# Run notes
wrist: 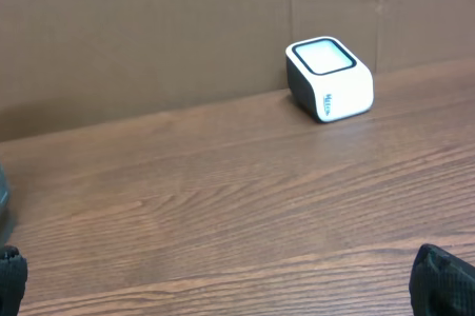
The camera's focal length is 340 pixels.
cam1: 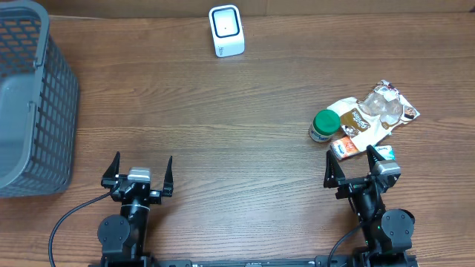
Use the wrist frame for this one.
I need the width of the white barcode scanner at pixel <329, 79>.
around 121 millimetres
